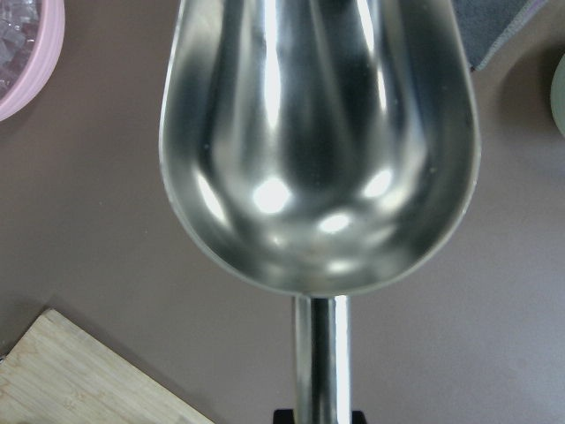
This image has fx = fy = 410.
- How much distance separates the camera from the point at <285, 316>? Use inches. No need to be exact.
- approximately 16 inches
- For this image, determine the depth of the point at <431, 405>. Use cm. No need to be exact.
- approximately 42 centimeters
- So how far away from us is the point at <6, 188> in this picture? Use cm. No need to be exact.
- approximately 36 centimeters
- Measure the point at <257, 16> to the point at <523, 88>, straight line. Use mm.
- approximately 335 millimeters
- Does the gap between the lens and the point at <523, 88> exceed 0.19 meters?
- yes
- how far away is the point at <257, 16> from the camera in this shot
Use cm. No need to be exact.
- approximately 14 centimeters
